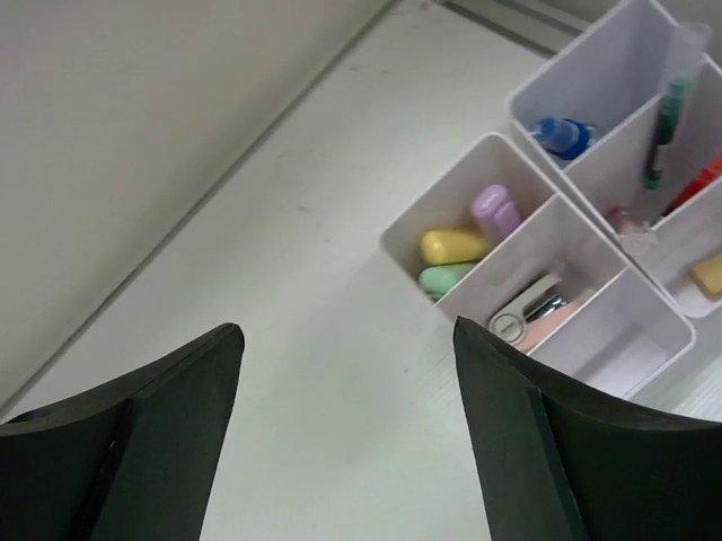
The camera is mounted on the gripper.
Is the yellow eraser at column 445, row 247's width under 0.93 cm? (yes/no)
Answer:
No
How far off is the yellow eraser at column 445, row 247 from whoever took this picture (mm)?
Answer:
Around 273 mm
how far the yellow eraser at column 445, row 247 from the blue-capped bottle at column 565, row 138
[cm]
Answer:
Around 9.3 cm
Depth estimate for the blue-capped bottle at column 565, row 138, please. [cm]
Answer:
Around 25.4 cm
